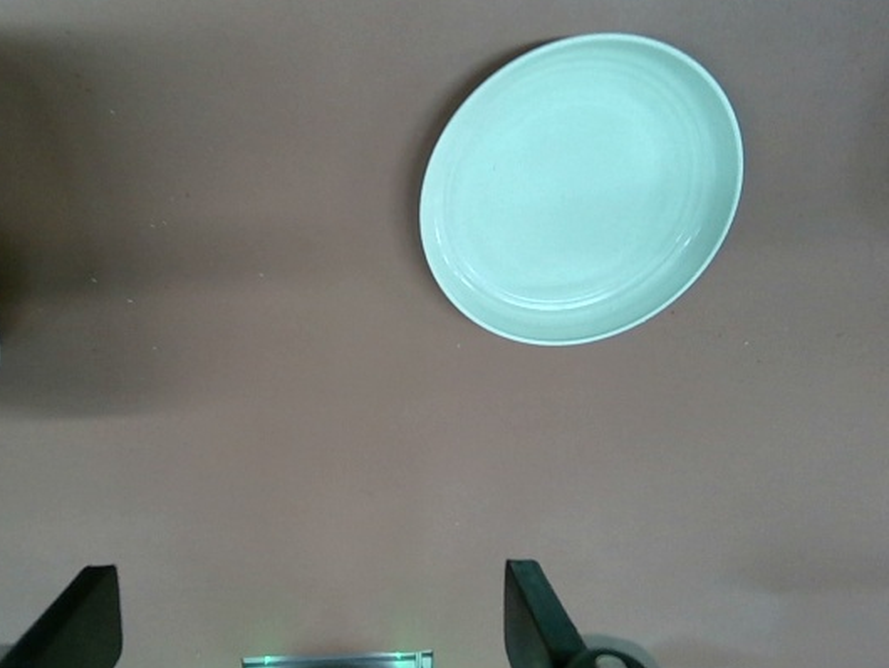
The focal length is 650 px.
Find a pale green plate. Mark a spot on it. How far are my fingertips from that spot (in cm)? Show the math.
Where the fingertips would meet: at (317, 576), depth: about 16.4 cm
Pale green plate: at (581, 185), depth: about 41.2 cm
Forward = object depth - fingertip depth = 41.2 - 16.4 = 24.8 cm
Right of the fingertips: about 15.2 cm
Down from the fingertips: about -15.5 cm
Total distance = sqrt(forward^2 + right^2 + down^2) = sqrt(24.8^2 + 15.2^2 + (-15.5)^2) = 33.0 cm
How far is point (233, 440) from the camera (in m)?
0.518
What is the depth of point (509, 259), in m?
0.434
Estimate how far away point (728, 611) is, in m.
0.638
